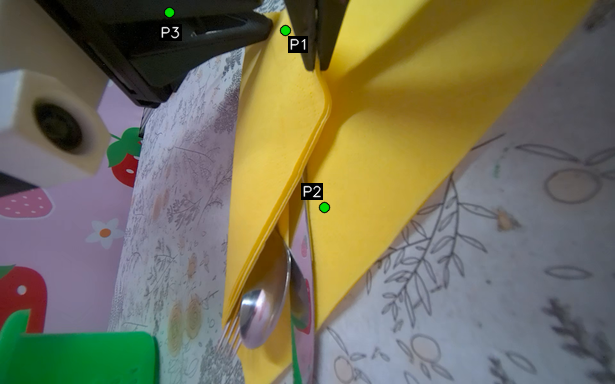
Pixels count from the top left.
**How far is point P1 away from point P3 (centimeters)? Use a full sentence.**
Point P1 and point P3 are 5.6 cm apart.

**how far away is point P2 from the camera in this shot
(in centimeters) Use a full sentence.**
Along the camera's viewing axis, point P2 is 9.7 cm out.

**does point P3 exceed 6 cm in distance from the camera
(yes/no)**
yes

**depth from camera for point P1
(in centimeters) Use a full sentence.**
Point P1 appears at a camera distance of 11.6 cm.

